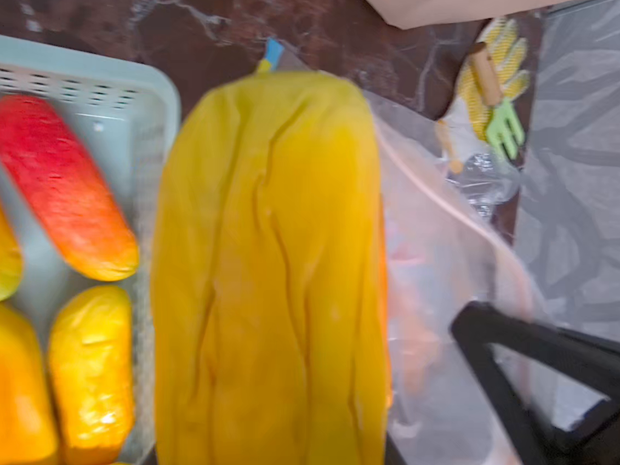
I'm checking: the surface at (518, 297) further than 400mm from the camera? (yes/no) no
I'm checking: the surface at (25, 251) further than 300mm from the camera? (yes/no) no
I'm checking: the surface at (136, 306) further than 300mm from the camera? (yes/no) no
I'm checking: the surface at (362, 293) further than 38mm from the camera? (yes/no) yes
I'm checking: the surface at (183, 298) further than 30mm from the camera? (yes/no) yes
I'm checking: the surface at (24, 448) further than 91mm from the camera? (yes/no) yes
